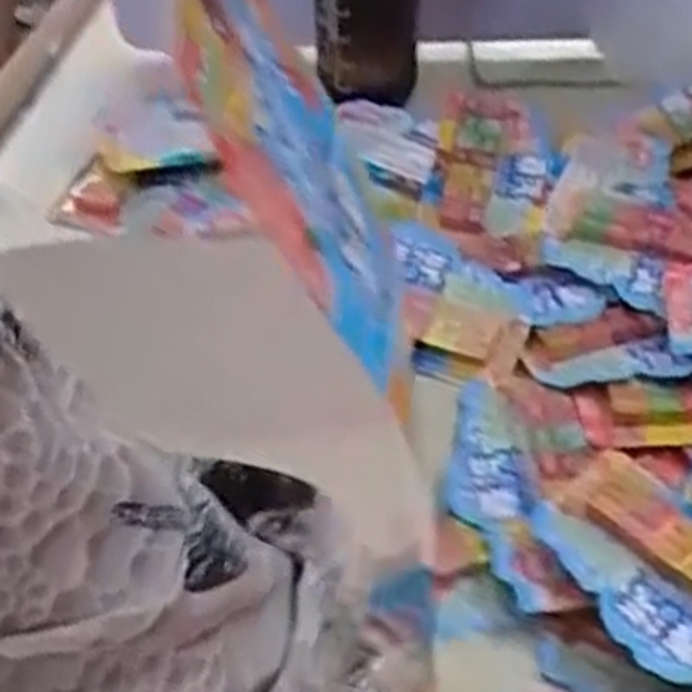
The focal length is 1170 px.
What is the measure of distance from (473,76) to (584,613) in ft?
1.48

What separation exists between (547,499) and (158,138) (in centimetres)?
38.3

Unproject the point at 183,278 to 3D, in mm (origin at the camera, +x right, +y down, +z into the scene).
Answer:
(-86, -36, 633)

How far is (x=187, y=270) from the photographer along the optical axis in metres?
0.63

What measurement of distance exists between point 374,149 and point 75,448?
1.694 feet

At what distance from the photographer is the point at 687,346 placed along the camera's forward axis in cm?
55.9

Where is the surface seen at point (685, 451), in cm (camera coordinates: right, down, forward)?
(15.9, 5.0, 53.6)

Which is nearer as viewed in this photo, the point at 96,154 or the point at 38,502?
the point at 38,502

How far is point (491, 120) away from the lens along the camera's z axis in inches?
28.79

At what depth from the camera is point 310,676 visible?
0.25m

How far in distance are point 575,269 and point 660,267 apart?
0.148ft

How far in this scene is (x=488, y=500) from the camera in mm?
524

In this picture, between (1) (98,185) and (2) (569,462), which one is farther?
(1) (98,185)

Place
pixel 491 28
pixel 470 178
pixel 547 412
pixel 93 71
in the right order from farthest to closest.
1. pixel 491 28
2. pixel 93 71
3. pixel 470 178
4. pixel 547 412

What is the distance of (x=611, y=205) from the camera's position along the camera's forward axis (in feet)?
2.14

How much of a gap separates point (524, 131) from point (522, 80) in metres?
0.12

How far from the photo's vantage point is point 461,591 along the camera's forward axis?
50.2cm

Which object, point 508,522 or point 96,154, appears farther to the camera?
point 96,154

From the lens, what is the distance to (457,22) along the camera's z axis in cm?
89.8

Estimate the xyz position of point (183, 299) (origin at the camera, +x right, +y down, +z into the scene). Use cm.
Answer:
(-8.7, -2.5, 63.6)

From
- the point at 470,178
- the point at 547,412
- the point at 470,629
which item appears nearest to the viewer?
the point at 470,629

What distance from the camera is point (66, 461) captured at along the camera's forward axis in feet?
0.73

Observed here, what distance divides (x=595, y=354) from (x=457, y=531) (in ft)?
0.41
